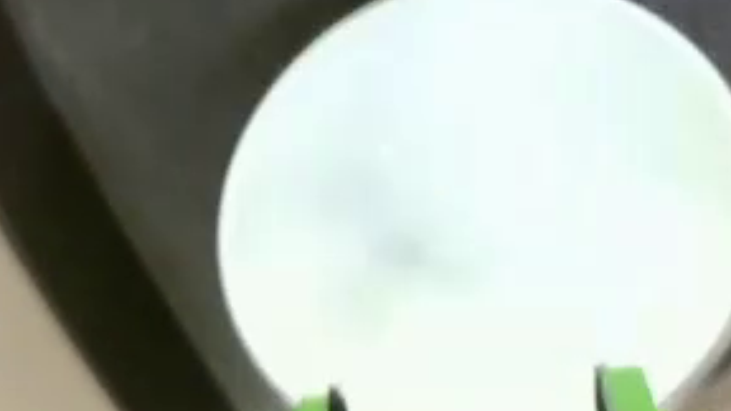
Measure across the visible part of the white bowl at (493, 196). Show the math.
Actual size ~ 11.0 cm
Edges: (255, 357), (723, 82)
Size in pixels = sqrt((723 - 255)**2 + (357 - 82)**2) = 543 px
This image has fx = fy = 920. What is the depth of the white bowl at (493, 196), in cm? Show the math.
Depth = focal length * actual size / size in pixels = 920 * 11.0 / 543 = 18.6 cm
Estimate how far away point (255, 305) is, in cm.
17.9
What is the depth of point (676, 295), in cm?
18.6
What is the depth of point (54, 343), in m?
0.238
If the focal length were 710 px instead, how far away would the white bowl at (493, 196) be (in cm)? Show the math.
Depth = focal length * actual size / size in pixels = 710 * 11.0 / 543 = 14.4 cm
